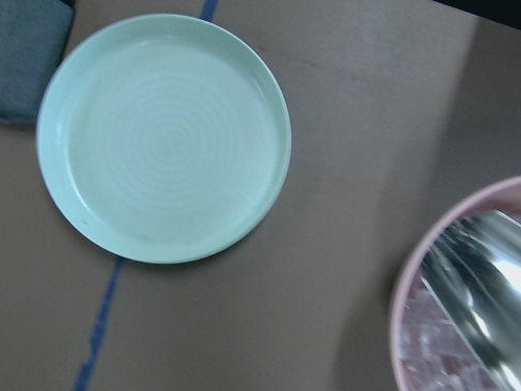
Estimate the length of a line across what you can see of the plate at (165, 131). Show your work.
Real size: about 18.9 cm
Opposite edges: (37, 139), (290, 139)
Size in pixels = 290 - 37 = 253 px
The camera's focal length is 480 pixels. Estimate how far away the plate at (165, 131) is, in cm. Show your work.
Distance = focal length * real size / size in pixels = 480 * 18.9 / 253 = 35.9 cm
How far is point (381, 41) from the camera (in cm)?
38.7
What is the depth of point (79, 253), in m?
0.38
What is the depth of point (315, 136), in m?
0.39
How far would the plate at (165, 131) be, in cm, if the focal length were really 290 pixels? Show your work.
Distance = focal length * real size / size in pixels = 290 * 18.9 / 253 = 21.7 cm
